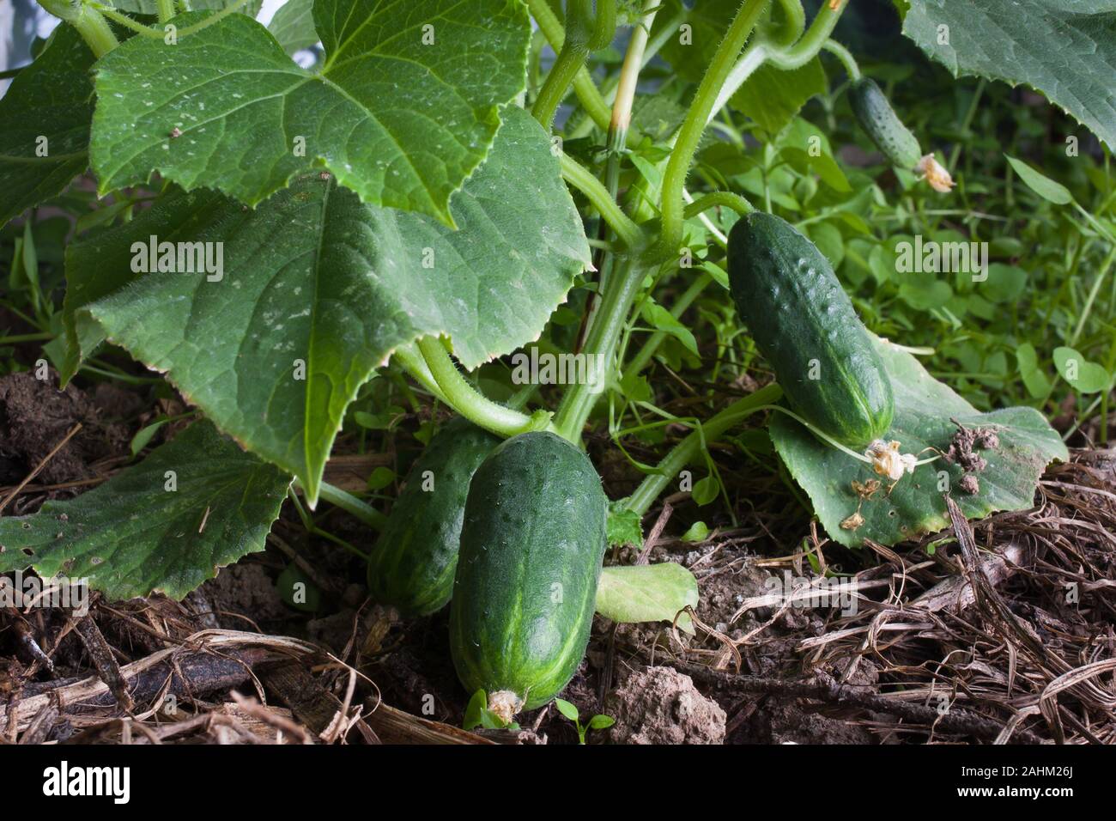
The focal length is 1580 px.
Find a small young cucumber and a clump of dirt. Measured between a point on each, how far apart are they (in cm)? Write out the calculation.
Small young cucumber: at (528, 569), depth ≈ 49.6 cm
Clump of dirt: at (664, 710), depth ≈ 50.4 cm
Gap across the image ≈ 6.3 cm
Depth gap = 50.4 - 49.6 = 0.8 cm
Distance = sqrt(gap across the image^2 + depth gap^2) = sqrt(6.3^2 + 0.8^2) = 6.4 cm
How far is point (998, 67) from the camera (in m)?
0.551
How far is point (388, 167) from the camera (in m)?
0.436
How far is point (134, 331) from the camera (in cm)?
45.3
